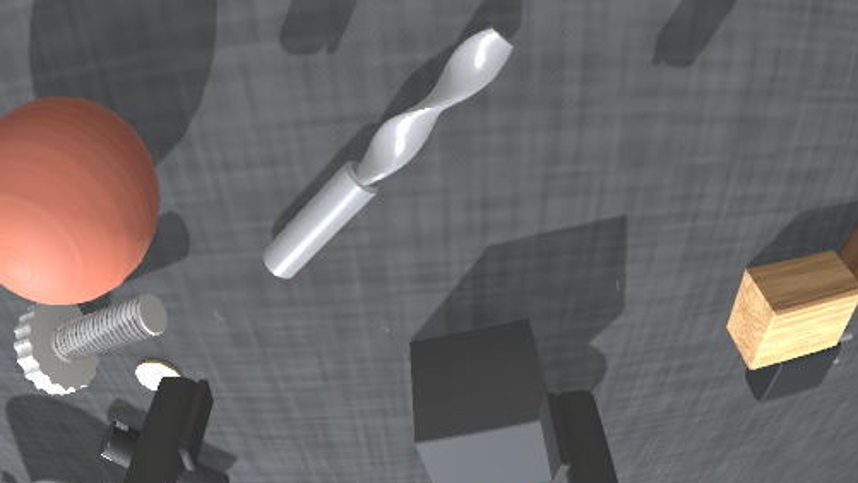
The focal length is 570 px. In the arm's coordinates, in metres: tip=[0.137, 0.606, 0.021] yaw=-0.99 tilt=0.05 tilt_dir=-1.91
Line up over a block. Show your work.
Block: at (792, 309)
Going straight down, the gripper lands at: (376, 244)
Error right in the image ≈ 0.163 m
Error up in the image ≈ -0.009 m
Image right, in the arm's axes = (cos(yaw), sin(yaw)) = (cos(-0.99), sin(-0.99)) = (0.549, -0.836)
Image up, in the arm's axes = (-sin(yaw), cos(yaw)) = (0.836, 0.549)
Move = error right × image right + error up × image up = 0.163 × (0.549, -0.836) + (-0.009) × (0.836, 0.549) = (0.082, -0.141) m
New position = tip + move = (0.137, 0.606) + (0.082, -0.141) = (0.219, 0.465) m
Distance to move = √(0.082² + (-0.141)²) = 0.163 m
Already lined up (within 0.02 m)? 0.163 ≥ 0.02, so no
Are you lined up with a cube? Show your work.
Cube: at (480, 410)
Going straight down, the gripper lands at: (376, 244)
Error right in the image ≈ 0.037 m
Error up in the image ≈ -0.042 m
Image right, in the arm's axes = (cos(yaw), sin(yaw)) = (cos(-0.99), sin(-0.99)) = (0.549, -0.836)
Image up, in the arm's axes = (-sin(yaw), cos(yaw)) = (0.836, 0.549)
Move = error right × image right + error up × image up = 0.037 × (0.549, -0.836) + (-0.042) × (0.836, 0.549) = (-0.015, -0.054) m
New position = tip + move = (0.137, 0.606) + (-0.015, -0.054) = (0.122, 0.552) m
Distance to move = √((-0.015)² + (-0.054)²) = 0.056 m
Lined up (within 0.02 m)? 0.056 ≥ 0.02, so no
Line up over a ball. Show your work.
Ball: at (60, 201)
Going straight down, the gripper lands at: (376, 244)
Error right in the image ≈ -0.076 m
Error up in the image ≈ 0.050 m
Image right, in the arm's axes = (cos(yaw), sin(yaw)) = (cos(-0.99), sin(-0.99)) = (0.549, -0.836)
Image up, in the arm's axes = (-sin(yaw), cos(yaw)) = (0.836, 0.549)
Move = error right × image right + error up × image up = -0.076 × (0.549, -0.836) + 0.050 × (0.836, 0.549) = (0.000, 0.091) m
New position = tip + move = (0.137, 0.606) + (0.000, 0.091) = (0.137, 0.697) m
Distance to move = √(0.000² + 0.091²) = 0.091 m
Already lined up (within 0.02 m)? 0.091 ≥ 0.02, so no
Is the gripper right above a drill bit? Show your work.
Drill bit: at (386, 155)
Going straight down, the gripper lands at: (376, 244)
Error right in the image ≈ 0.002 m
Error up in the image ≈ 0.040 m
Image right, in the arm's axes = (cos(yaw), sin(yaw)) = (cos(-0.99), sin(-0.99)) = (0.549, -0.836)
Image up, in the arm's axes = (-sin(yaw), cos(yaw)) = (0.836, 0.549)
Move = error right × image right + error up × image up = 0.002 × (0.549, -0.836) + 0.040 × (0.836, 0.549) = (0.035, 0.020) m
New position = tip + move = (0.137, 0.606) + (0.035, 0.020) = (0.172, 0.626) m
Distance to move = √(0.035² + 0.020²) = 0.040 m
Lined up (within 0.02 m)? 0.040 ≥ 0.02, so no
